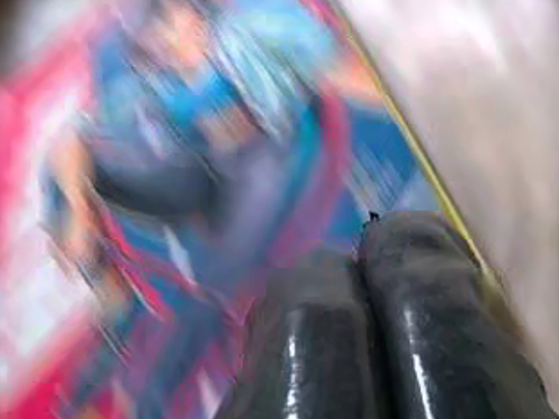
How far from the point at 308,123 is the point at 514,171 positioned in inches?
2.38

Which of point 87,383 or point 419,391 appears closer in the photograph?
point 419,391

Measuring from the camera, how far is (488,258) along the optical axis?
162 millimetres

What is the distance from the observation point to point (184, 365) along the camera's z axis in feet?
0.62

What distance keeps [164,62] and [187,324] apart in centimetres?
10.4

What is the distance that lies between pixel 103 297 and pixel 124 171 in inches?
1.73

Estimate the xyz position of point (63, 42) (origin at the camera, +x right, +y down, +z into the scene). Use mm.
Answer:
(-89, -70, 313)

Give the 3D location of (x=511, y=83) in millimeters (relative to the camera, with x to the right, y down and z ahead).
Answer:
(62, -33, 186)

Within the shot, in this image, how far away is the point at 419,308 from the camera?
68mm

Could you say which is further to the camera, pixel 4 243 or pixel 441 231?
pixel 4 243

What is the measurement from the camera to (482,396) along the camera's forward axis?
2.33 inches

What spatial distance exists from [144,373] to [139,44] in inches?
5.18

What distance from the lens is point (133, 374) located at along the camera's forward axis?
196 millimetres

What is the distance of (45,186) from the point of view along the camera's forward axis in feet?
0.86

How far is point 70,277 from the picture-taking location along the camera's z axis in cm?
22.7

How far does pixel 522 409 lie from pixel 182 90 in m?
0.20

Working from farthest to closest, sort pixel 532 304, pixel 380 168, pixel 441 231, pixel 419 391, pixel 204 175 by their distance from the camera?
pixel 204 175, pixel 380 168, pixel 532 304, pixel 441 231, pixel 419 391

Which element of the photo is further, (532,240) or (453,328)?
(532,240)

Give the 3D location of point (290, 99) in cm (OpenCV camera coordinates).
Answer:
(0.4, -3.2, 21.1)

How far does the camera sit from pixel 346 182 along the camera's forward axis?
0.18 meters

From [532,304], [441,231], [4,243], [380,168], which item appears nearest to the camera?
[441,231]

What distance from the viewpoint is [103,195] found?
0.781 feet

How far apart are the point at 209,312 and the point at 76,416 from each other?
0.157 feet
